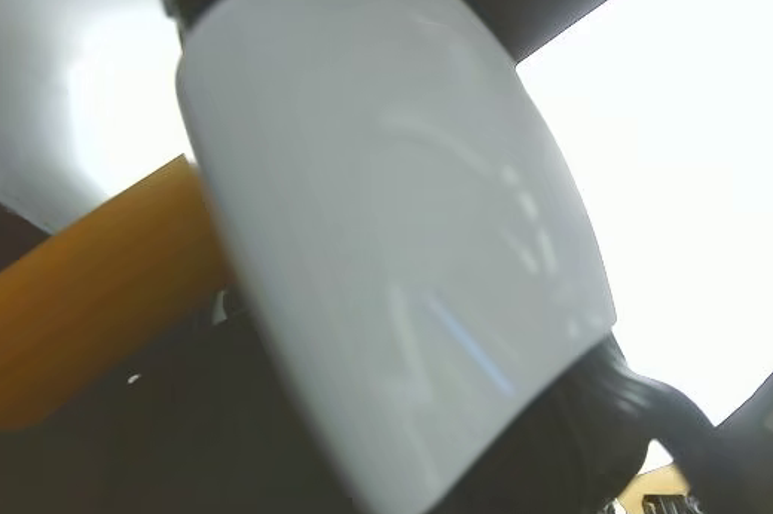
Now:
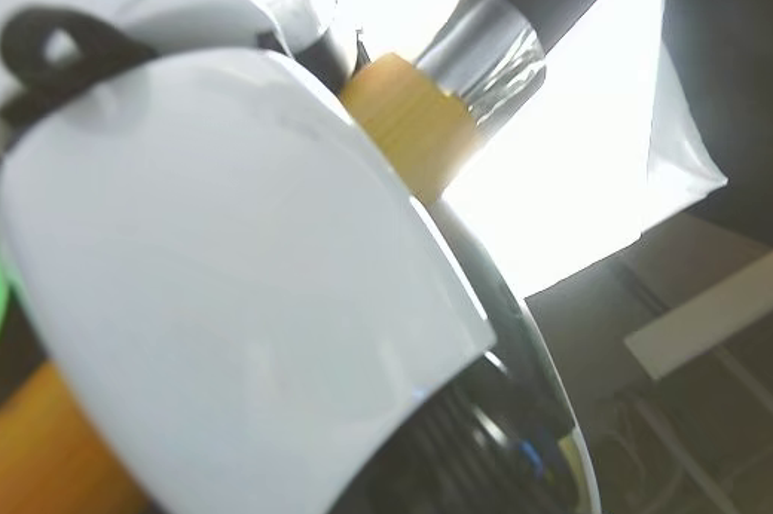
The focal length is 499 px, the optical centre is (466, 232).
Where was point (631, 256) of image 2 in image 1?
hidden
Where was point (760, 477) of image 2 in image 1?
out of view
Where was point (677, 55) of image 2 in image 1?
out of view
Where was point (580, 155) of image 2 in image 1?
[764, 240]
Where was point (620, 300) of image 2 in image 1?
hidden
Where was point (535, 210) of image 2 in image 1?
[725, 316]
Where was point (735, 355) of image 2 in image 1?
out of view
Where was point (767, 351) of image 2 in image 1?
out of view
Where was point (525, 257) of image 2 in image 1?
[717, 373]
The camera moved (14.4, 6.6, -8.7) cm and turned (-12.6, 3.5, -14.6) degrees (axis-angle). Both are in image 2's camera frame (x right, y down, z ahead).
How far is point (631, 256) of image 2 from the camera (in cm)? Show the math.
Same point in image 1: hidden, so can't triangulate
Estimated depth ≈ 210.2 cm
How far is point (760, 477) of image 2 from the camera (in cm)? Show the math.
Same point in image 1: out of view, so can't triangulate
Estimated depth ≈ 167.2 cm
